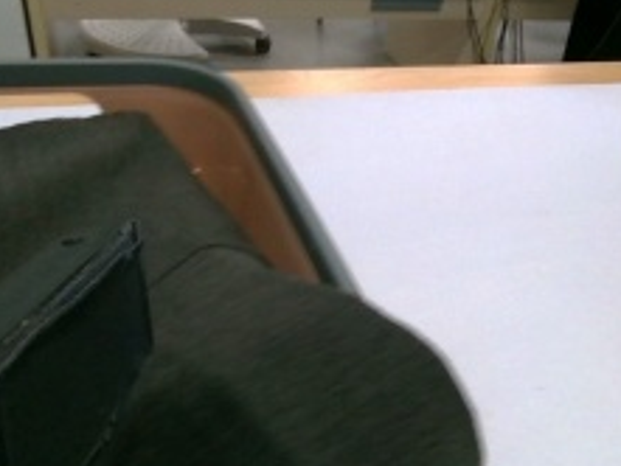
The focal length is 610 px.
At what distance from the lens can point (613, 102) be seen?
0.514 meters

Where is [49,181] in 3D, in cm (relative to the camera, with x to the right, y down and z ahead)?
(-8.5, -1.7, 20.5)

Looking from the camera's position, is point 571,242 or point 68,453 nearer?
point 68,453

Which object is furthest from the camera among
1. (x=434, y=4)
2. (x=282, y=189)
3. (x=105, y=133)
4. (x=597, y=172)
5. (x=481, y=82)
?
(x=434, y=4)

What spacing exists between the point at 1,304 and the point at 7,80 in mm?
205

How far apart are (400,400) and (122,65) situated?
0.208 meters

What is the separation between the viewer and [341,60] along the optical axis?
2.149 metres

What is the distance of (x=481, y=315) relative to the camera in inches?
11.20

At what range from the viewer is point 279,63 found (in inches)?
81.38

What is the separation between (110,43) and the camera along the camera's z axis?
179.2cm

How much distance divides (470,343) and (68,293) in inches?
8.70

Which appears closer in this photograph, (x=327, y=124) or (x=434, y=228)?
(x=434, y=228)

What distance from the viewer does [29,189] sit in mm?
198

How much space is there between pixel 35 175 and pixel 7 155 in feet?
0.063

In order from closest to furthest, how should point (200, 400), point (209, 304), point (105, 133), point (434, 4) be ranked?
point (200, 400), point (209, 304), point (105, 133), point (434, 4)

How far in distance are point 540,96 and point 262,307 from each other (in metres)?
0.454

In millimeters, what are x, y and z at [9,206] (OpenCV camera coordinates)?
(-90, -8, 189)

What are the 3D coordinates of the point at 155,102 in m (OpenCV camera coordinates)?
(-0.066, -0.057, 0.267)

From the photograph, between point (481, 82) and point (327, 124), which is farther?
point (481, 82)

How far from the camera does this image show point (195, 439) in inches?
3.94

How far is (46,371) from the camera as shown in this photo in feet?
0.236

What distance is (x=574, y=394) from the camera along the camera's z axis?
251 mm

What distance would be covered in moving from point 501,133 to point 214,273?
0.342 meters
